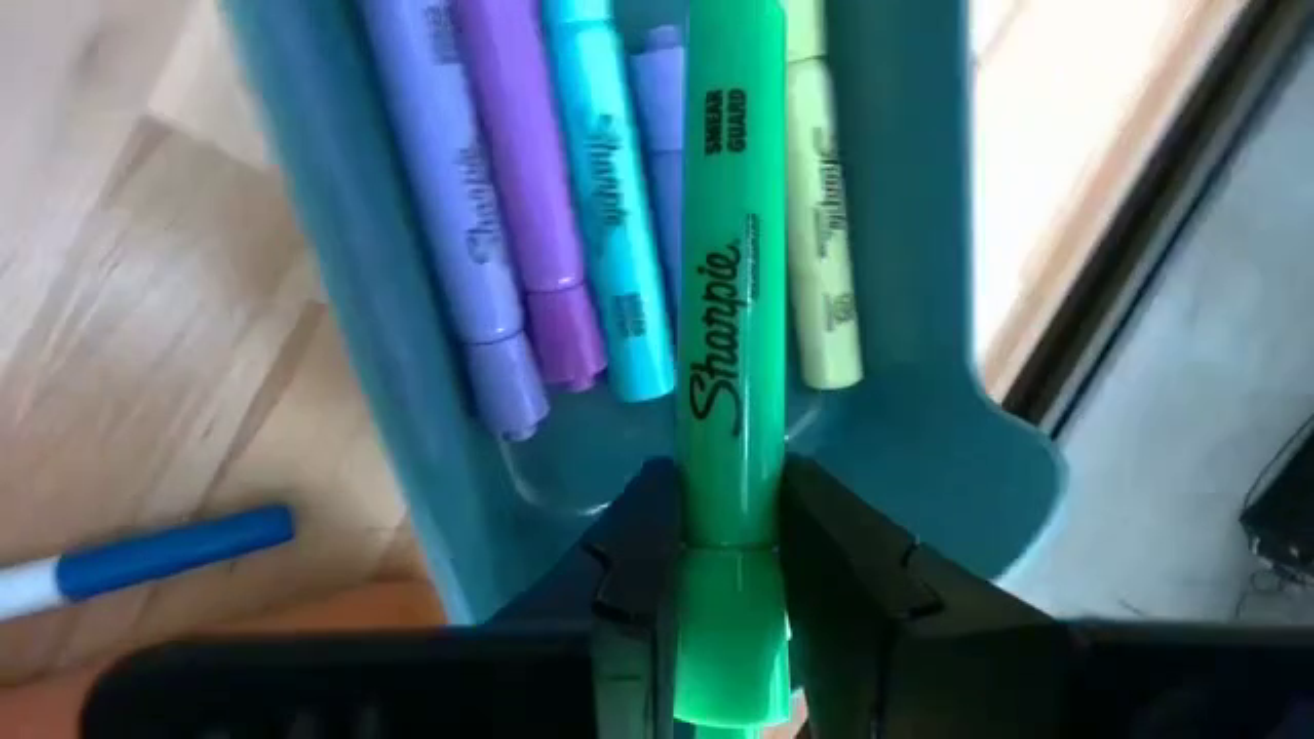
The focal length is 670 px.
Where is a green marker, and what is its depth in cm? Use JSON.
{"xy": [733, 308], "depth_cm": 9.6}
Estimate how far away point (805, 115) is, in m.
0.177
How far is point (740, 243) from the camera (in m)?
0.097
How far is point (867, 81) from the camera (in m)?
0.175
